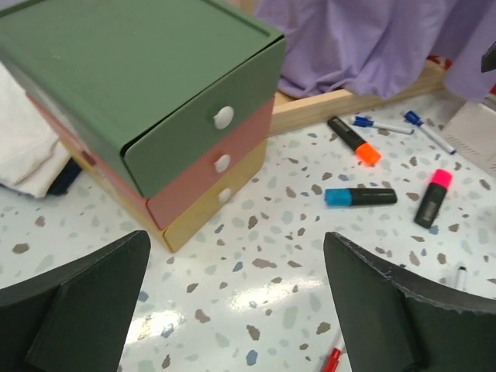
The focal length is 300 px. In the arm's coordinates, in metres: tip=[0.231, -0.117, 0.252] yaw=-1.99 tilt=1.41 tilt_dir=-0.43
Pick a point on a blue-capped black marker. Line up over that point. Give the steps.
Blue-capped black marker: at (336, 197)
Where the gripper would land: (235, 319)
Gap right in the picture ≈ 0.140 m
Gap up in the picture ≈ 0.159 m
Picture right, in the arm's axes = (cos(yaw), sin(yaw)) = (cos(-1.99), sin(-1.99)) = (-0.407, -0.913)
Picture up, in the arm's axes = (-sin(yaw), cos(yaw)) = (0.913, -0.407)
Move = gap right · picture right + gap up · picture up = 0.140 · (-0.407, -0.913) + 0.159 · (0.913, -0.407) = (0.088, -0.193) m
New position = tip + move = (0.231, -0.117) + (0.088, -0.193) = (0.319, -0.310) m
Length of the move = √(0.088² + (-0.193)²) = 0.212 m
Already lined up (within 0.02 m)? 0.212 ≥ 0.02, so no
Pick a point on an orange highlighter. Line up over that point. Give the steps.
Orange highlighter: at (357, 143)
Where the gripper would land: (235, 319)
Gap right in the picture ≈ 0.190 m
Gap up in the picture ≈ 0.260 m
Picture right, in the arm's axes = (cos(yaw), sin(yaw)) = (cos(-1.99), sin(-1.99)) = (-0.407, -0.913)
Picture up, in the arm's axes = (-sin(yaw), cos(yaw)) = (0.913, -0.407)
Move = gap right · picture right + gap up · picture up = 0.190 · (-0.407, -0.913) + 0.260 · (0.913, -0.407) = (0.160, -0.279) m
New position = tip + move = (0.231, -0.117) + (0.160, -0.279) = (0.391, -0.396) m
Length of the move = √(0.160² + (-0.279)²) = 0.322 m
Already lined up (within 0.02 m)? 0.322 ≥ 0.02, so no
